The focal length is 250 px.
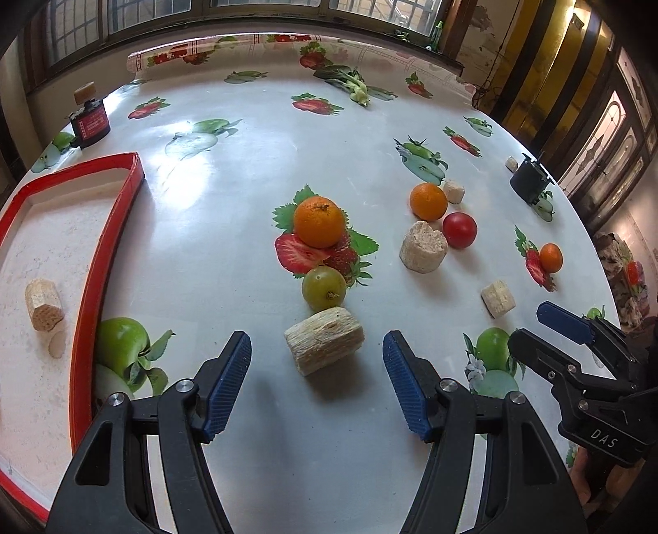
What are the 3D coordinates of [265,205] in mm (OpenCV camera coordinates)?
(-40, -51, 192)

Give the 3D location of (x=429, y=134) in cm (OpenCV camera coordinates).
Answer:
(18.2, -21.6, 33.4)

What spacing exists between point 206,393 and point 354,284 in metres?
0.119

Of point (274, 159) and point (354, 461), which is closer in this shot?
point (354, 461)

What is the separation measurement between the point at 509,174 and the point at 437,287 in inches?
14.29

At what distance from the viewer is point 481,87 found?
93.6 cm

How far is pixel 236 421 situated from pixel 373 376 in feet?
0.268

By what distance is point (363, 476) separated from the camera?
0.340ft

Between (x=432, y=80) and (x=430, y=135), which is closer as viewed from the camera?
(x=430, y=135)

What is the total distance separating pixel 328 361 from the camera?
0.124m

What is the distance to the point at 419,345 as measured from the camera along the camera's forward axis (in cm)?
15.2

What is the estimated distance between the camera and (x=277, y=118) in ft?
0.903

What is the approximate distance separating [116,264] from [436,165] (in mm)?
356

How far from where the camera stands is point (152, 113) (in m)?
0.267

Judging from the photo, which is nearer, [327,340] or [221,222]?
[327,340]

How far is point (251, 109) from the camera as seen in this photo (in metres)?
0.283

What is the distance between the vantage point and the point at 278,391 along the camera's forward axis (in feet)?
0.409

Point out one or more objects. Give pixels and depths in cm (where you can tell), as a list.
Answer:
- beige cork-like block (325, 339): 11.7 cm
- red tray (88, 270)
- small orange (550, 257)
- red tomato (459, 230): 18.9 cm
- green grape-like fruit (323, 288): 13.6 cm
- red-labelled jar (90, 123)
